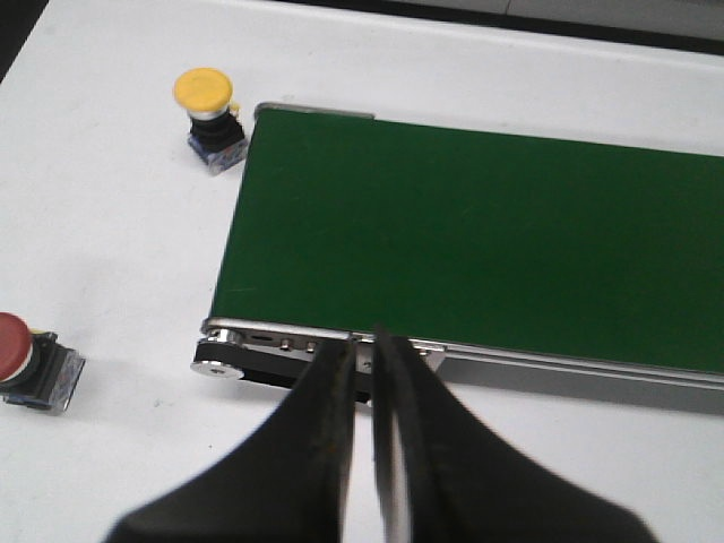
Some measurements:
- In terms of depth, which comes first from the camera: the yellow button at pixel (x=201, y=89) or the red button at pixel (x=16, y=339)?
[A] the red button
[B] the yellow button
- A
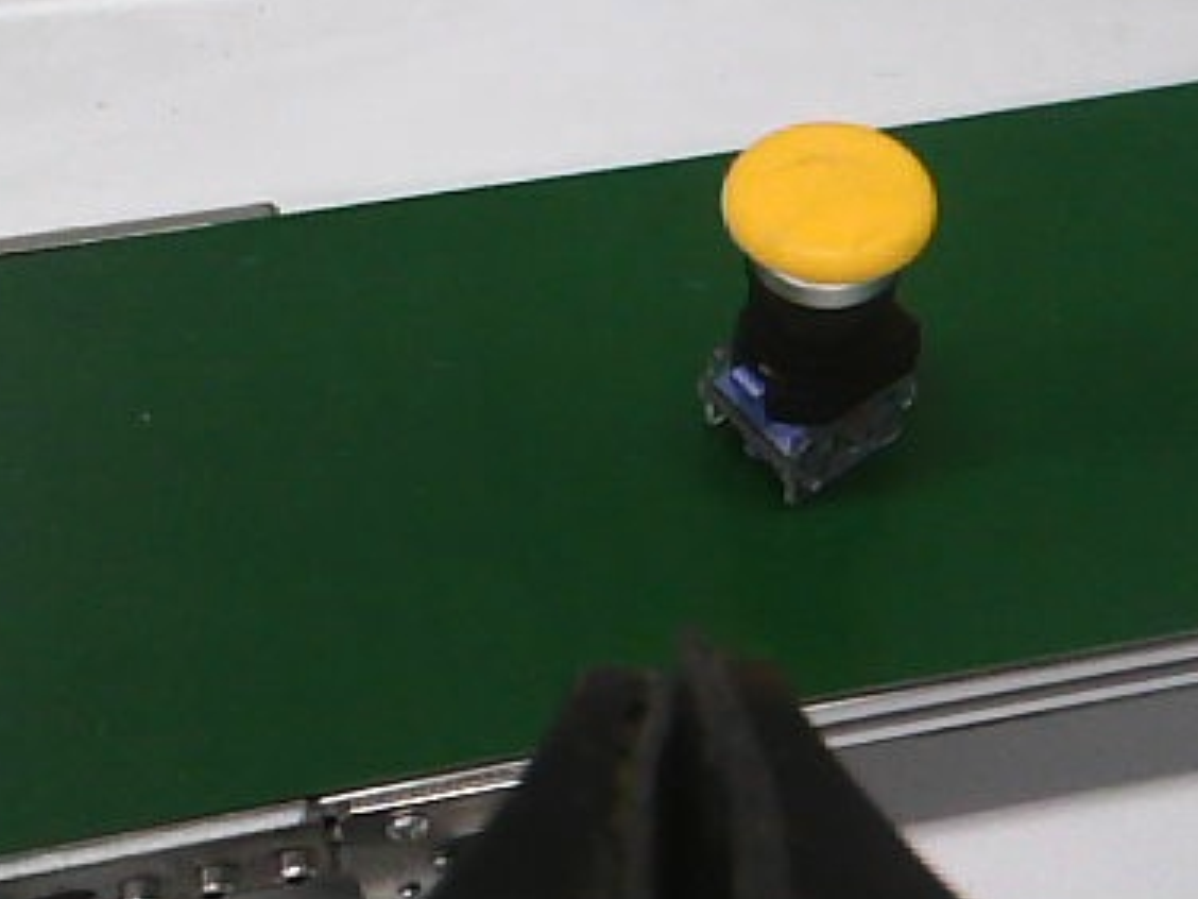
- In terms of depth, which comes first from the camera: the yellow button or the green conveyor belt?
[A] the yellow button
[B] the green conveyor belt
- A
